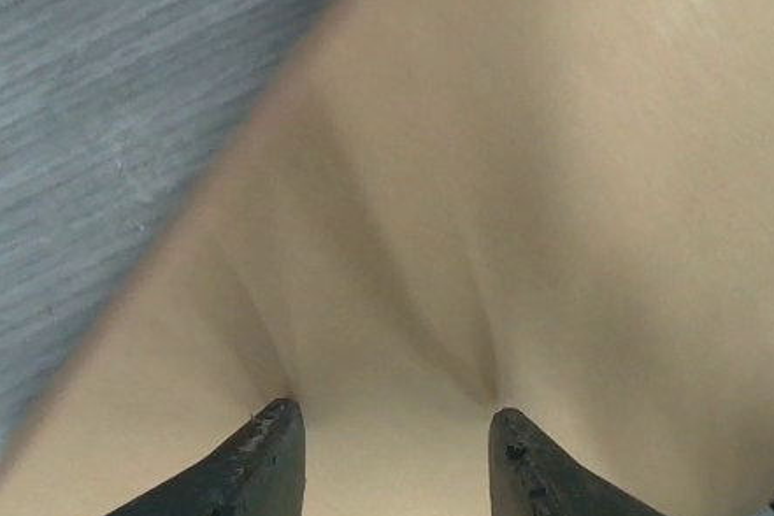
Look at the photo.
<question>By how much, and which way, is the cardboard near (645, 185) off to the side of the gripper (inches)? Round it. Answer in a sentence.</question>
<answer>For the fingers to line up with the cardboard near (645, 185), the hand should shift 2 in to the right.</answer>
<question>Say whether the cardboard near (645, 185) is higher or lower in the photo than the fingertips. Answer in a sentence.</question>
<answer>The cardboard near (645, 185) is higher in the photo.</answer>
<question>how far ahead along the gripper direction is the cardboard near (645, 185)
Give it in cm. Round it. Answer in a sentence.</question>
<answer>Moving straight along its axis, the tool tip reaches the level of the cardboard near (645, 185) after 3 cm.</answer>
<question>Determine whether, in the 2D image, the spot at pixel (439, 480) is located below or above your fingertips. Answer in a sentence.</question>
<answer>The spot at pixel (439, 480) appears below the fingertips in the 2D image.</answer>
